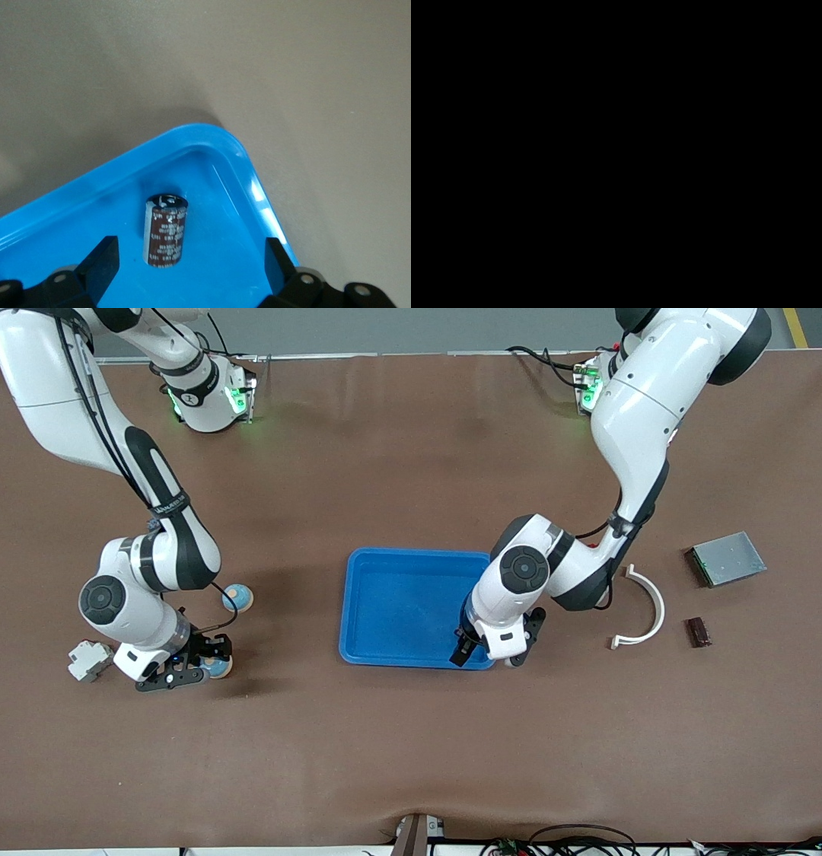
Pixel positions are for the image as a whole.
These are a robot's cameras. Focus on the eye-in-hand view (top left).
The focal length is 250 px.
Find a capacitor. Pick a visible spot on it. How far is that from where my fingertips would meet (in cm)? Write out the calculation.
Where the fingertips would meet: pixel (191, 250), depth ≈ 16.4 cm
Capacitor: pixel (166, 230), depth ≈ 16.9 cm
Forward = object depth − fingertip depth = 16.9 − 16.4 = 0.5 cm
Right of the fingertips ≈ -1.8 cm
Down from the fingertips ≈ -1.2 cm
Total distance = √(forward² + right² + down²) = √(0.5² + (-1.8)² + (-1.2)²) = 2.2 cm
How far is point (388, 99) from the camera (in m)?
0.20
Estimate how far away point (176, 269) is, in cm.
21.2
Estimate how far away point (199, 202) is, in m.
0.20
